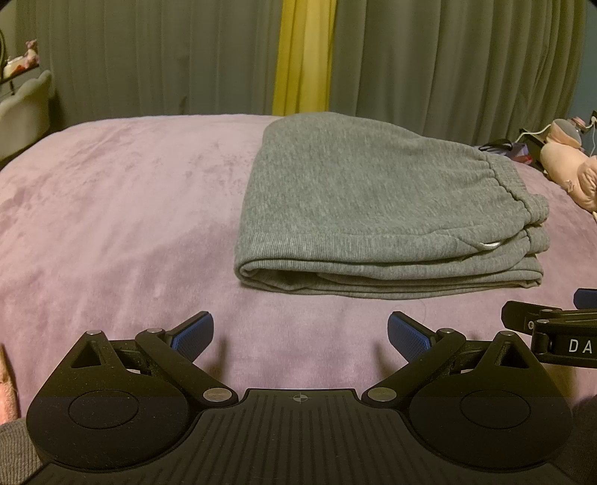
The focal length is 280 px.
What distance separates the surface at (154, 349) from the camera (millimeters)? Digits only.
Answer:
75
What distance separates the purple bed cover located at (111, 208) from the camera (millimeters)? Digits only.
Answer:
270
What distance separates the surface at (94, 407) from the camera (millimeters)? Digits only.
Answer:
46
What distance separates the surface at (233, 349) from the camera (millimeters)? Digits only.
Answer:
175
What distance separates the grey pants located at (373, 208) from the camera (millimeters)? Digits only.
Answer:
238
